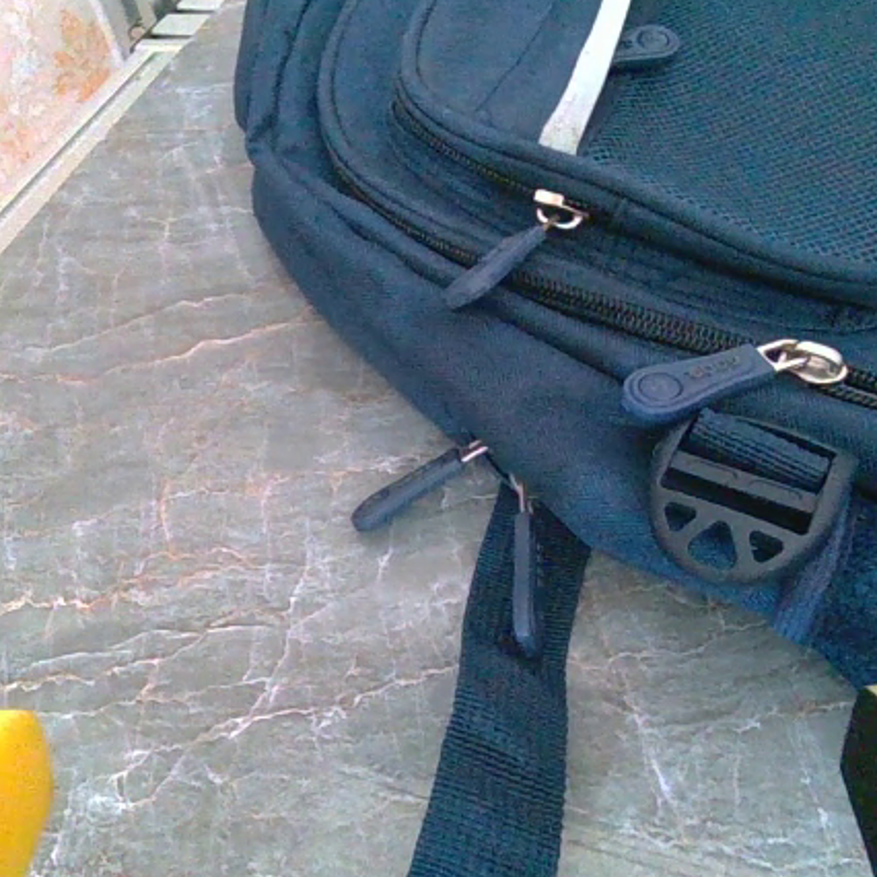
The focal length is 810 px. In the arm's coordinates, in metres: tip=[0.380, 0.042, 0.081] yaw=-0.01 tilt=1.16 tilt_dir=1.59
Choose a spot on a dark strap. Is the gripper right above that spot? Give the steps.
Dark strap: at (497, 760)
Spot straight below the gripper: (470, 871)
Offset right in the image ≈ 0.006 m
Offset up in the image ≈ 0.019 m
Image right, in the arm's axes = (cos(yaw), sin(yaw)) = (cos(-0.01), sin(-0.01)) = (1.000, -0.010)
Image up, in the arm's axes = (-sin(yaw), cos(yaw)) = (0.010, 1.000)
Move = offset right × image right + offset up × image up = 0.006 × (1.000, -0.010) + 0.019 × (0.010, 1.000) = (0.006, 0.019) m
New position = tip + move = (0.380, 0.042) + (0.006, 0.019) = (0.386, 0.061) m
Length of the move = √(0.006² + 0.019²) = 0.01992 m
Lined up (within 0.02 m)? 0.01992 < 0.02, so yes
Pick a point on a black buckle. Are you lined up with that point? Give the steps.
Black buckle: at (750, 505)
Spot straight below the gripper: (470, 871)
Offset right in the image ≈ 0.053 m
Offset up in the image ≈ 0.052 m
Image right, in the arm's axes = (cos(yaw), sin(yaw)) = (cos(-0.01), sin(-0.01)) = (1.000, -0.010)
Image up, in the arm's axes = (-sin(yaw), cos(yaw)) = (0.010, 1.000)
Move = offset right × image right + offset up × image up = 0.053 × (1.000, -0.010) + 0.052 × (0.010, 1.000) = (0.054, 0.051) m
New position = tip + move = (0.380, 0.042) + (0.054, 0.051) = (0.434, 0.093) m
Length of the move = √(0.054² + 0.051²) = 0.074 m
Lined up (within 0.02 m)? 0.074 ≥ 0.02, so no
